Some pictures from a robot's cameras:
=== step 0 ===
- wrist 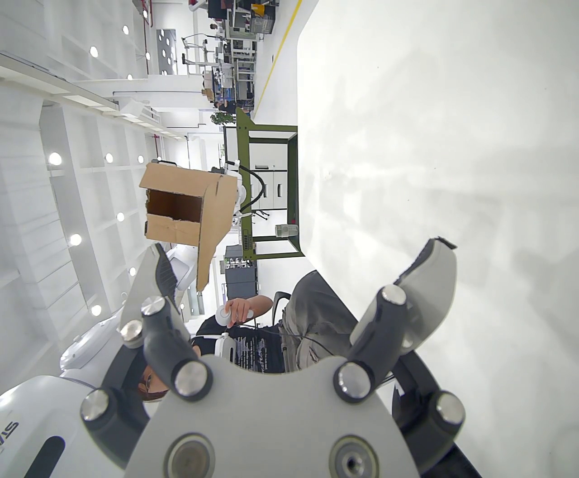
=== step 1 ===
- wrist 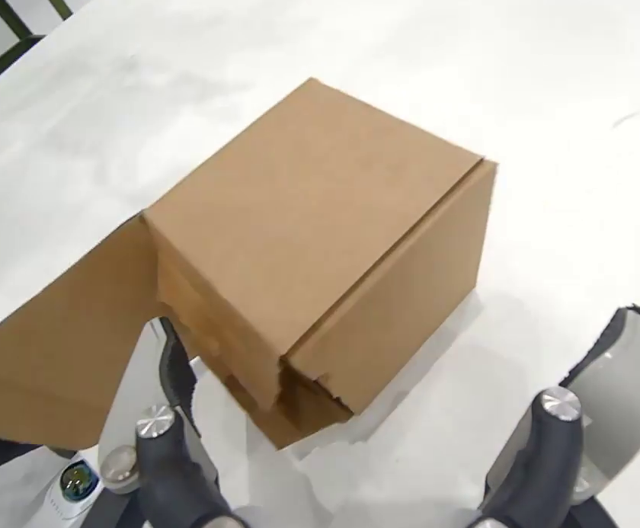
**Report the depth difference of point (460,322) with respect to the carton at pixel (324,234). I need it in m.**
0.05 m.

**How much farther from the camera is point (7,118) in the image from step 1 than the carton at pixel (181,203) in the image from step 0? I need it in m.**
0.17 m.

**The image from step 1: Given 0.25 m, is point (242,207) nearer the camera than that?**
Yes.

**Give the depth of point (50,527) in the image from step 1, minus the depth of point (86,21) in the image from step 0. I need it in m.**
-3.27 m.

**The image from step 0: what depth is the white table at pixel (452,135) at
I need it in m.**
0.18 m.

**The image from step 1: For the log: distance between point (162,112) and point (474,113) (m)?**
0.25 m.

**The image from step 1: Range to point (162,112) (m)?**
0.33 m.

